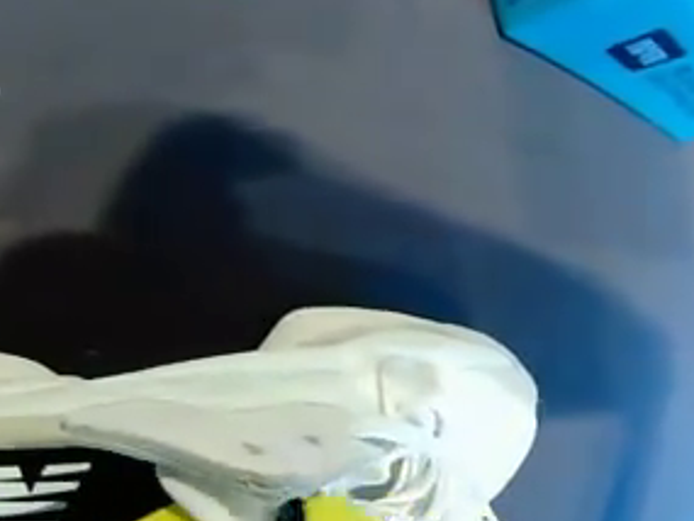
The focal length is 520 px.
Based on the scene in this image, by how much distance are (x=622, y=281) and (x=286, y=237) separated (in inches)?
12.16

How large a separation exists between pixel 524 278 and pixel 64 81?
268mm

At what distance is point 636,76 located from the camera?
1.215 ft

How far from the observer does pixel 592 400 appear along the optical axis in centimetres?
34.5

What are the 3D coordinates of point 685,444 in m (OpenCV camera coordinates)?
(0.404, 0.198, 0.475)

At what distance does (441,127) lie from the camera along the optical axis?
0.277 m

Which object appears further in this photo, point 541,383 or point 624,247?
point 624,247

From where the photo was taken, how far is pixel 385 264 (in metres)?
0.244

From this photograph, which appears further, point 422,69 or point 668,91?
point 668,91

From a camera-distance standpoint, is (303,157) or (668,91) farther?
(668,91)

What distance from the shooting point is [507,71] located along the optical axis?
1.060 ft

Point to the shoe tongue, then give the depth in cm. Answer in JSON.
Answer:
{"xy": [183, 432], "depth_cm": 9.0}

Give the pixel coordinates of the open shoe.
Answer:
[400, 402]

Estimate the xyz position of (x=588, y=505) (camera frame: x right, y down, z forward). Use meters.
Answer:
(0.198, 0.184, 0.340)

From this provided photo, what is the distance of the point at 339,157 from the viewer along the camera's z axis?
23.6cm

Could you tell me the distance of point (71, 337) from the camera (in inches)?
6.40

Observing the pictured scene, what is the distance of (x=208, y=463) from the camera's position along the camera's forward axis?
87mm

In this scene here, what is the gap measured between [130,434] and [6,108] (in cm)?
14.4
